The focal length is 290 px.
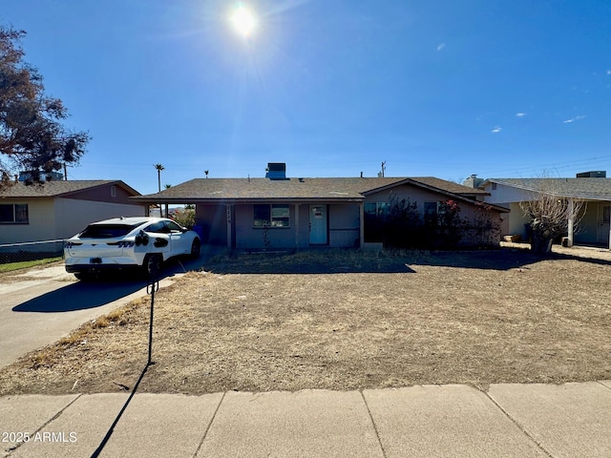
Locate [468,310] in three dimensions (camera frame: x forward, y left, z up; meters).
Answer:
(5.26, -2.91, -1.46)

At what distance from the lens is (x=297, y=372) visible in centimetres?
317

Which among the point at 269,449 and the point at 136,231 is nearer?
the point at 269,449

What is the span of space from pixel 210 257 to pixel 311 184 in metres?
7.17

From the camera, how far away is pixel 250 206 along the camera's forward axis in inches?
559

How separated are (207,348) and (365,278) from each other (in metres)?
5.16

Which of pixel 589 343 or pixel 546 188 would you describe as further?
pixel 546 188

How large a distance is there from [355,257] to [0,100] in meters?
14.3

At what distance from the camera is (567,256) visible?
11672 mm

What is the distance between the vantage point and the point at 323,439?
2213mm

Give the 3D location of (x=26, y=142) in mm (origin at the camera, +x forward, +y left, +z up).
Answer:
(12219, 11597, 3588)

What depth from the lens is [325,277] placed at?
8.16m

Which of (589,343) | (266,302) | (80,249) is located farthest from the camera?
(80,249)

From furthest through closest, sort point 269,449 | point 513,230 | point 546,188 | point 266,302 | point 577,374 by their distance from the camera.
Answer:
1. point 513,230
2. point 546,188
3. point 266,302
4. point 577,374
5. point 269,449

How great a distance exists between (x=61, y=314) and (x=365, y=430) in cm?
565

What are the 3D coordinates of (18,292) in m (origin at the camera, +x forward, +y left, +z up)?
(6.82, 6.65, -1.47)

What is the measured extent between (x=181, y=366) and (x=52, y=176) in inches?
636

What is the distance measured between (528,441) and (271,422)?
194cm

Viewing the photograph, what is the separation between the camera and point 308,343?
3.88 m

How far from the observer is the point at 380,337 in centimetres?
408

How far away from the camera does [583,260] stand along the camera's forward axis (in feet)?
35.0

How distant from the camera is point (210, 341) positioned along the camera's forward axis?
13.1ft

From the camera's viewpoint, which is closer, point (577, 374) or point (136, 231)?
point (577, 374)
